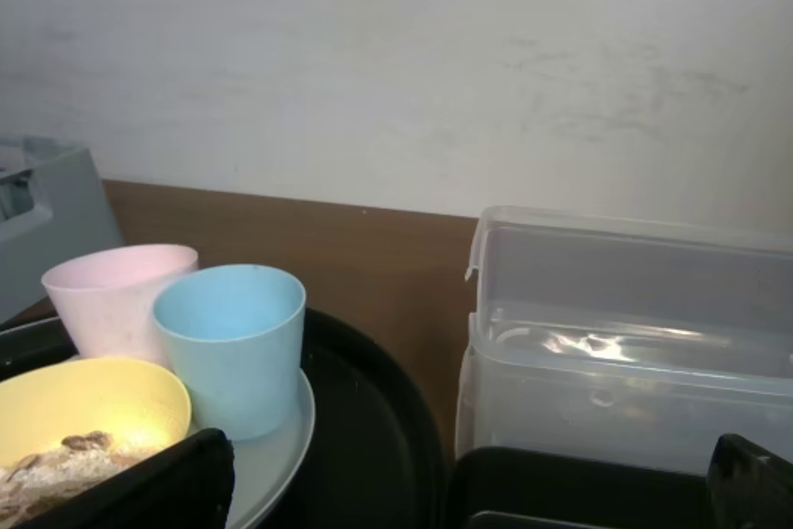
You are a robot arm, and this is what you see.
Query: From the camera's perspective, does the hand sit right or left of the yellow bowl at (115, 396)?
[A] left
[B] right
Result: B
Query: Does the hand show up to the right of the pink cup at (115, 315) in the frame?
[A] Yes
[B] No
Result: A
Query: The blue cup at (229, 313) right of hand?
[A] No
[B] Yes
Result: A
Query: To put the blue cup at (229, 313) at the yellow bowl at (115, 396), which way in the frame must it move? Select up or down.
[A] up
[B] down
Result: B
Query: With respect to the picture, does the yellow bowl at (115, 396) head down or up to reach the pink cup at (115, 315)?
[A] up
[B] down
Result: A
